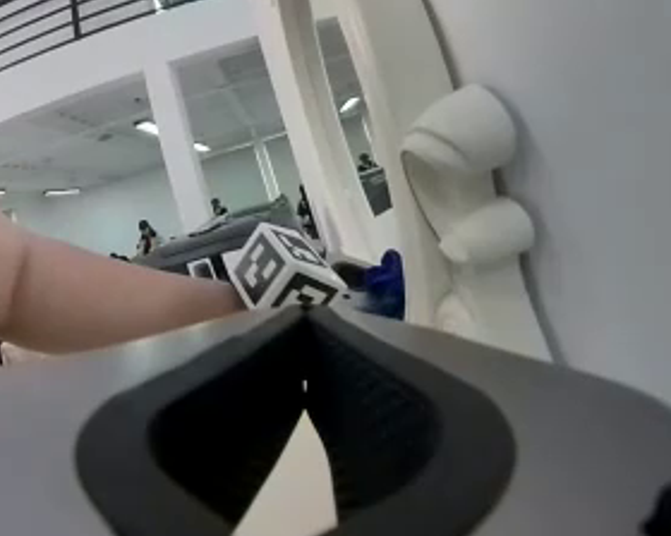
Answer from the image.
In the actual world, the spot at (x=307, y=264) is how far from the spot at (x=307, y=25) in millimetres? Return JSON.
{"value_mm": 482}
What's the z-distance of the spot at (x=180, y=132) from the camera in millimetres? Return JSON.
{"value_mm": 2396}
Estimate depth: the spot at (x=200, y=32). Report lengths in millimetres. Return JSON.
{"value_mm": 2243}
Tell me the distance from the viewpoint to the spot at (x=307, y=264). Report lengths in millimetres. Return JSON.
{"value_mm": 330}
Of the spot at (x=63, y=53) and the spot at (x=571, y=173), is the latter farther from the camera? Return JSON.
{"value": false}
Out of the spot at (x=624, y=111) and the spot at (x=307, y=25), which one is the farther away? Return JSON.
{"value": "spot at (x=307, y=25)"}
